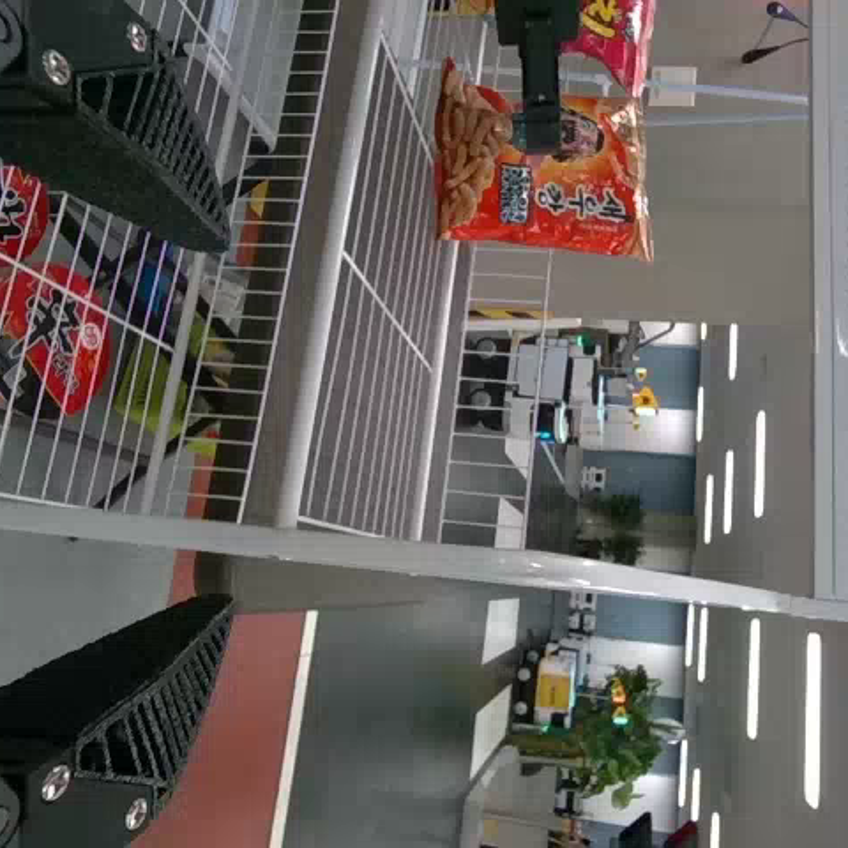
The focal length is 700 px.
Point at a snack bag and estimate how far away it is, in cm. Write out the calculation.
Position in the image: (578, 198)
Endpoints: (438, 148), (643, 171)
Size in the image = sqrt((643 - 438)^2 + (171 - 148)^2) = 206 px
Real size: about 19.9 cm
Depth = focal length * real size / size in the image = 700 * 19.9 / 206 = 67.6 cm
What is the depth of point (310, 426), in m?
0.40
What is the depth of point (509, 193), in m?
0.62
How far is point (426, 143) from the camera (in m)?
0.60
